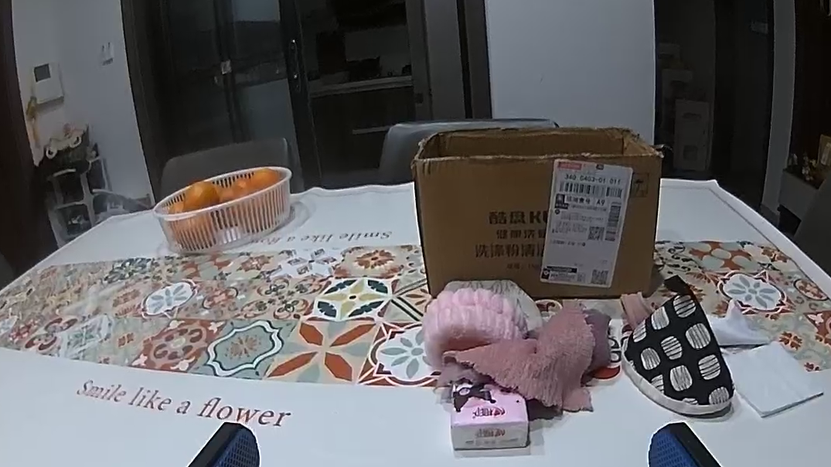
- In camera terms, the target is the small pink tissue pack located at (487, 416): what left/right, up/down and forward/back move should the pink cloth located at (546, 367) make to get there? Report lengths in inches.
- Left 1.7 in, then down 1.2 in, then back 0.8 in
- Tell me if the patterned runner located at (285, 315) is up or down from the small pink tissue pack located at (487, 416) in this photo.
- Up
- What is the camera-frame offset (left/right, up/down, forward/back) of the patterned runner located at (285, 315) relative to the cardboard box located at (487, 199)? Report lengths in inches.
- Left 8.5 in, then down 4.4 in, then forward 2.6 in
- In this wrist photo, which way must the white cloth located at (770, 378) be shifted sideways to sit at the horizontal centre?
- Left
